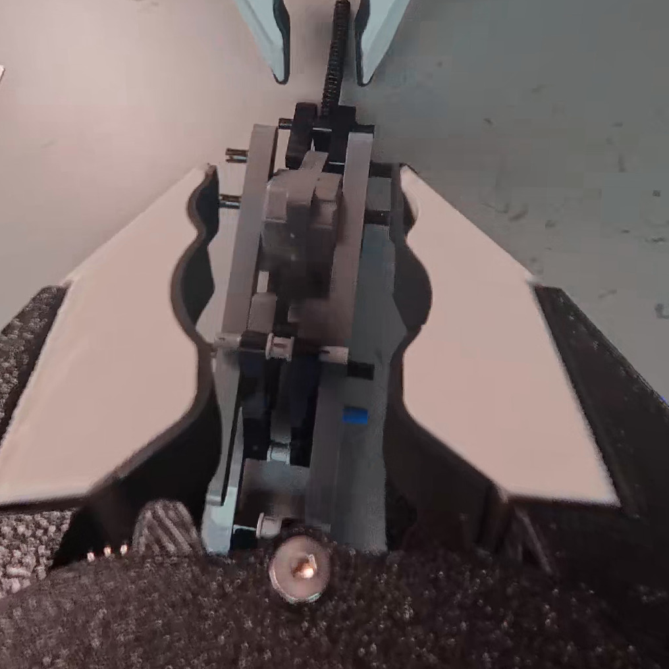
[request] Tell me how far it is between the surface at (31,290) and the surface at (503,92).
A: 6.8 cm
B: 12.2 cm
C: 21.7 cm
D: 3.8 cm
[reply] C
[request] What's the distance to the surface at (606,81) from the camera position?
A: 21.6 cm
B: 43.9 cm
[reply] A
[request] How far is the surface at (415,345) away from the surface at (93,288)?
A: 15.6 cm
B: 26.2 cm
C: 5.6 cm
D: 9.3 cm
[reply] C
